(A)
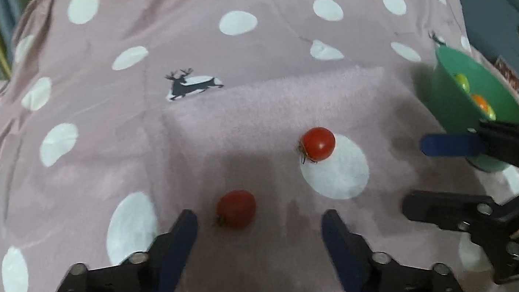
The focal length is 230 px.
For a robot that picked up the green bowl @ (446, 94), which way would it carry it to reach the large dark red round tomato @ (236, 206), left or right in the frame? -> Left
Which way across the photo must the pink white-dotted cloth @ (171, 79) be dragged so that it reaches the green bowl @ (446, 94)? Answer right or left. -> Right
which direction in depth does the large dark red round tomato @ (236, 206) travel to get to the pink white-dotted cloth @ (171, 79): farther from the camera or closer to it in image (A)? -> Farther
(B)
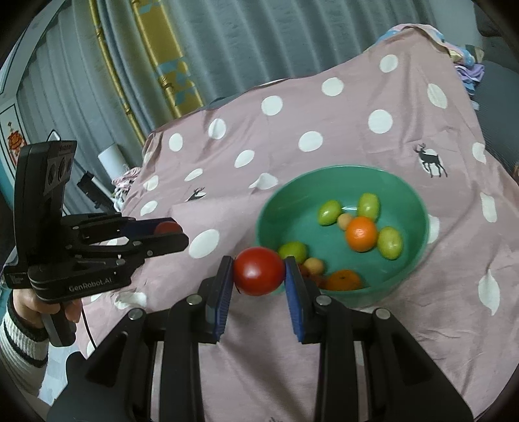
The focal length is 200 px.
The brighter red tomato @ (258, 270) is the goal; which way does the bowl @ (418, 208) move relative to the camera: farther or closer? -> Closer
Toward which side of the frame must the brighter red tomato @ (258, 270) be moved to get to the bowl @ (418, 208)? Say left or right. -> Right
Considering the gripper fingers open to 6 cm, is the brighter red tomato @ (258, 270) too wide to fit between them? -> No
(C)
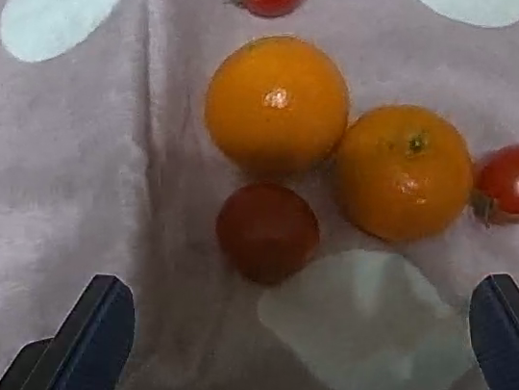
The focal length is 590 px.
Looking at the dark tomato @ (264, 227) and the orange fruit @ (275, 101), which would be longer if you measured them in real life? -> The orange fruit
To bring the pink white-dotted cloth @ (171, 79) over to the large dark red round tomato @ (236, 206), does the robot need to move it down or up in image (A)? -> Down
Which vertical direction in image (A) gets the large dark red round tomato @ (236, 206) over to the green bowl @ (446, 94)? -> Up
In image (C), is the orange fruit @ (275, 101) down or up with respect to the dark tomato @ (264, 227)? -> Up
